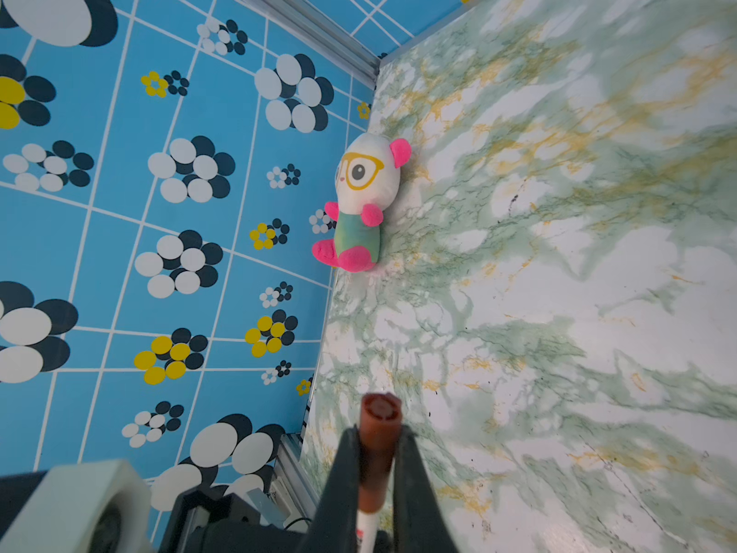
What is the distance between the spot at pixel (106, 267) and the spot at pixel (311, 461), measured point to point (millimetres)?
427
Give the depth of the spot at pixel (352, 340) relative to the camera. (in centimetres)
49.9
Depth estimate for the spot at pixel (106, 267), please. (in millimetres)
442
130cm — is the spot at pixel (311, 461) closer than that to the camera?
yes
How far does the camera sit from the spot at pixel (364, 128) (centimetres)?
64.6
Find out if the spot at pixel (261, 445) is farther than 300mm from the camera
yes
